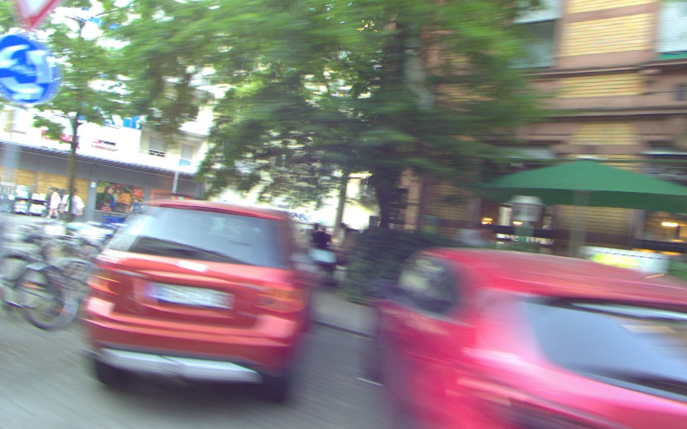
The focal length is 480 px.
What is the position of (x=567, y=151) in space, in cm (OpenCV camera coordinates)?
(503, -135, 1088)

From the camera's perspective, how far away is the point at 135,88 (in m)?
7.36

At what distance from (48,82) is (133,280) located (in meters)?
2.28

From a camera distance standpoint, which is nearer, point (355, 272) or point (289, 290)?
point (289, 290)

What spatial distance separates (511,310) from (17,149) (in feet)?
97.5

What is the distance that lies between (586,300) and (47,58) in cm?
483

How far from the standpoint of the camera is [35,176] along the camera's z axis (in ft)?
89.2

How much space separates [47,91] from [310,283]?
3003 mm

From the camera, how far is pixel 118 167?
92.5ft

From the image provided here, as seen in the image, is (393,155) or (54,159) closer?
(393,155)

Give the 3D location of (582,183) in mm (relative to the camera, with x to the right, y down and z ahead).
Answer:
(3959, -484, 8009)

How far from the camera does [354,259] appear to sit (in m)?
9.27

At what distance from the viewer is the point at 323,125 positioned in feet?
22.5

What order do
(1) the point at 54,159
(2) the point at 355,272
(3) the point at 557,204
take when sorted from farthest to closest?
1. (1) the point at 54,159
2. (3) the point at 557,204
3. (2) the point at 355,272

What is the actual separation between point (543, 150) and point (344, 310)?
6.51 m

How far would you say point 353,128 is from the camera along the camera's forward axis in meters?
7.06

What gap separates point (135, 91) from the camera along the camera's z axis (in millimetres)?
7336

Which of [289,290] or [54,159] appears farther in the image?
[54,159]

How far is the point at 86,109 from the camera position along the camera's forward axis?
11.0m

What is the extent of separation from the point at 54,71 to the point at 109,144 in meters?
32.9

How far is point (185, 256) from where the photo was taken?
11.6 ft

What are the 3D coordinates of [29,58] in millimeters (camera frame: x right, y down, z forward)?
(-2822, -1343, 4348)

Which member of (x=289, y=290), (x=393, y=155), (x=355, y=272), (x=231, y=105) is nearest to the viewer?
(x=289, y=290)
